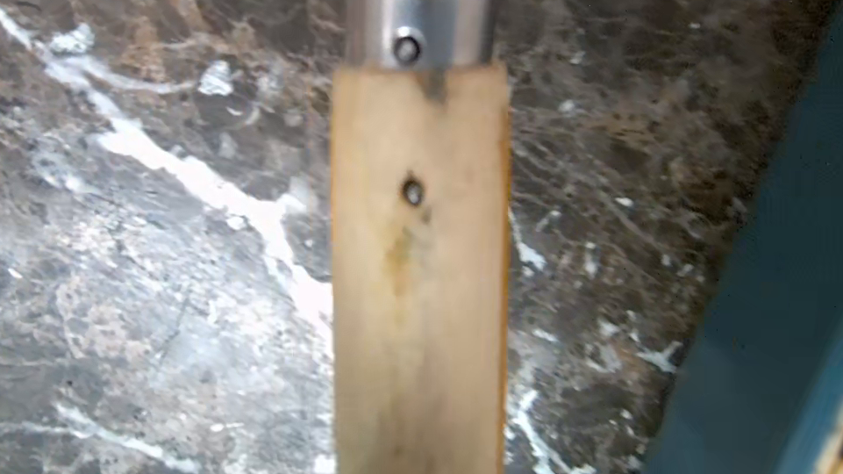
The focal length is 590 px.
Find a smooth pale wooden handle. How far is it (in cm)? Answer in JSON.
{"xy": [420, 130], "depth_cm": 6.1}
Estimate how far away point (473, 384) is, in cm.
6.9
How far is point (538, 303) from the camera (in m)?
0.191
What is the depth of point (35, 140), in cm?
16.8
